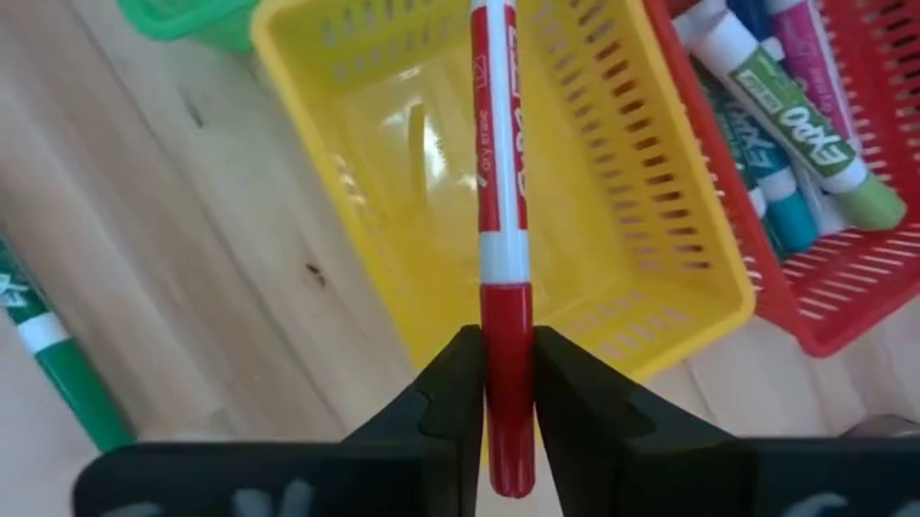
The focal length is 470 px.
Please report the left/right offset of the yellow tray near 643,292 from the gripper.
6.7 centimetres right, more or less.
Please report the left/right offset of the green marker near 55,351 from the gripper.
15.6 centimetres left, more or less.
From the wrist cam's point of view, where is the red marker near 503,253 relative to the gripper's aim, horizontally and vertically?
Move 0.2 centimetres left and 2.3 centimetres up.
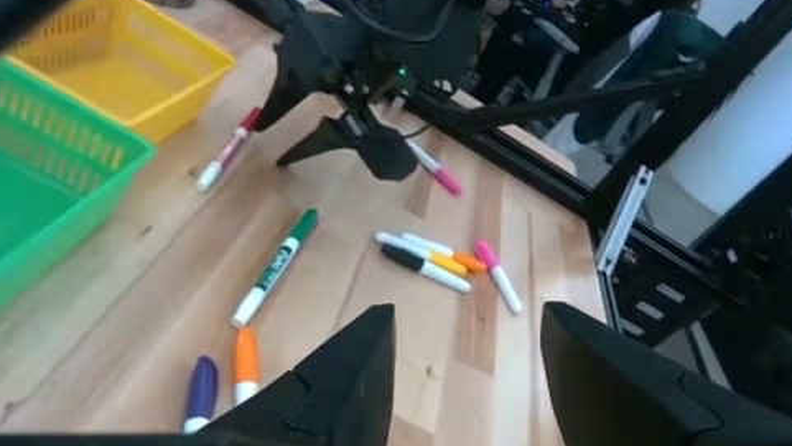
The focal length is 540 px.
Please report the left/right offset of the green tray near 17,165 from the gripper.
25.8 centimetres left, more or less.
Please report the left/right offset of the orange marker near 247,356 from the gripper.
11.3 centimetres left, more or less.
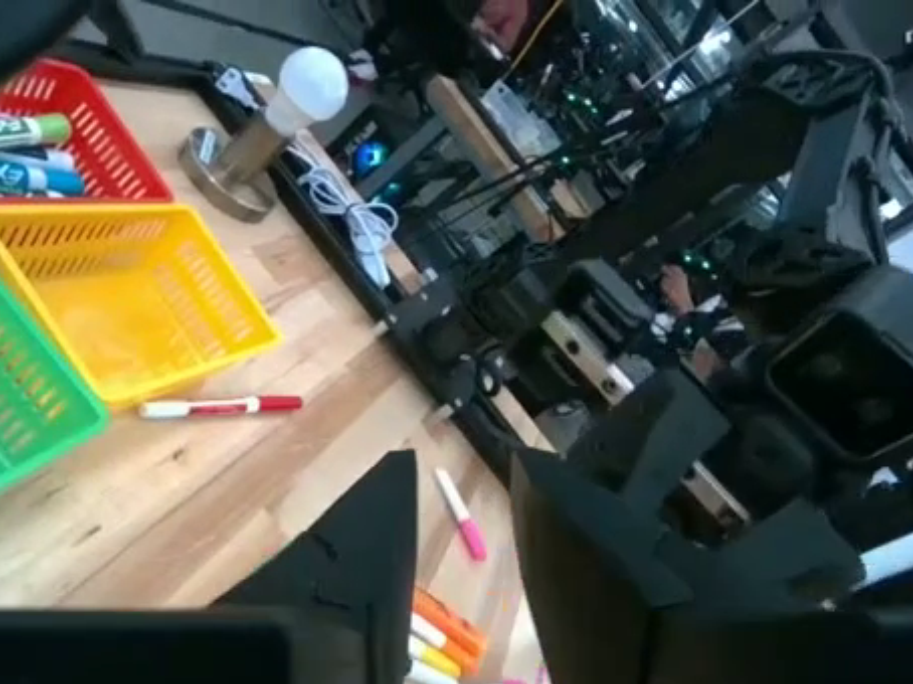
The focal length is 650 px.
Please report the left/right offset of the red plastic tray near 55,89 from the gripper.
24.4 centimetres left, more or less.
